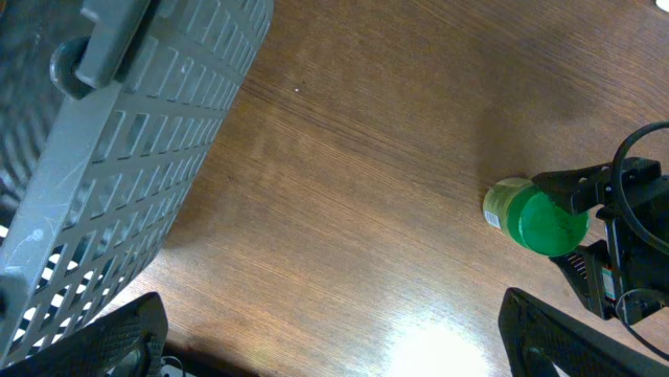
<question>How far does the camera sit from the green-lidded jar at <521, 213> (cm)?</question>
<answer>approximately 30.8 cm</answer>
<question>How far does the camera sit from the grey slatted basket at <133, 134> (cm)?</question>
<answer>approximately 18.2 cm</answer>
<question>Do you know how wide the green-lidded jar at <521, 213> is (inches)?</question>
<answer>approximately 1.9 in</answer>
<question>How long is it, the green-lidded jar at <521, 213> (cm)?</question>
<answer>approximately 10.0 cm</answer>
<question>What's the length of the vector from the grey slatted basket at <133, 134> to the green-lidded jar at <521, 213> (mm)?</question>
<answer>approximately 309 mm</answer>
